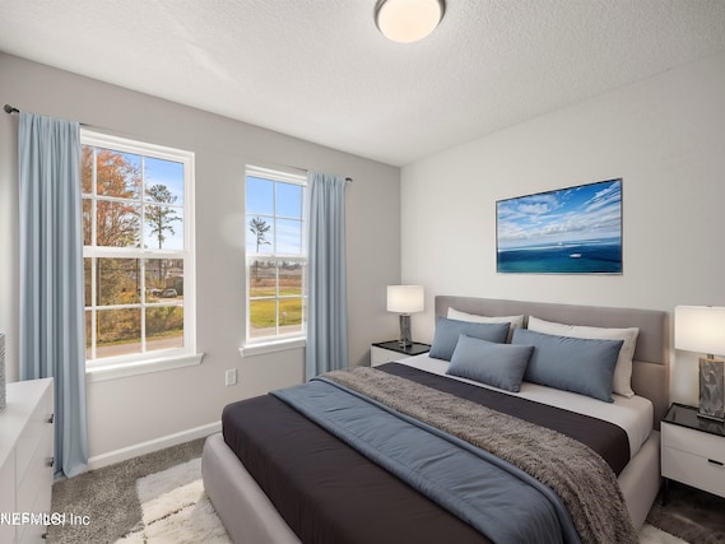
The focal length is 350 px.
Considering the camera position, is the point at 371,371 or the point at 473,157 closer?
the point at 371,371

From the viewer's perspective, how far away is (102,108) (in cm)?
242

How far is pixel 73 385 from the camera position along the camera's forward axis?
2284mm

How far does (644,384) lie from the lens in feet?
7.81

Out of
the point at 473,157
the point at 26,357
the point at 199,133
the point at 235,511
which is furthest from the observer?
the point at 473,157

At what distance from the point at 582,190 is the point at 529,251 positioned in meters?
0.62

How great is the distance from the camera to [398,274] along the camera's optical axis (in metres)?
4.31

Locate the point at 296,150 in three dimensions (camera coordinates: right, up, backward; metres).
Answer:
(-0.65, 1.19, -3.40)

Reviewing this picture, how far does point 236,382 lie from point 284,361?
0.48 metres

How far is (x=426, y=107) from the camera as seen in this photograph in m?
2.80

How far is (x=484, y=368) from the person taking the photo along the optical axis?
2.45 meters

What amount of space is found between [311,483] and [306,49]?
2.27 meters

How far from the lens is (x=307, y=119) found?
298cm

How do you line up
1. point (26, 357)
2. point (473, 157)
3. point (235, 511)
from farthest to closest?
1. point (473, 157)
2. point (26, 357)
3. point (235, 511)

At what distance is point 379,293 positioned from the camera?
13.4 ft

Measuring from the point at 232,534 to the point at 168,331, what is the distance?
1628mm

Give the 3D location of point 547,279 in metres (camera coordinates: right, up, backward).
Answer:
(1.57, -0.06, -2.98)

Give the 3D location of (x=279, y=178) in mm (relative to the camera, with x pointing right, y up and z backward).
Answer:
(-813, 912, -3396)

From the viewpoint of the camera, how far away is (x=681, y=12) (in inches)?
71.9

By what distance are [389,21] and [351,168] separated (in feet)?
6.90

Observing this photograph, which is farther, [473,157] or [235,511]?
[473,157]

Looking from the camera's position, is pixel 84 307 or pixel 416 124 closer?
pixel 84 307

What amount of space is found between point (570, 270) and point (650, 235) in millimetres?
557
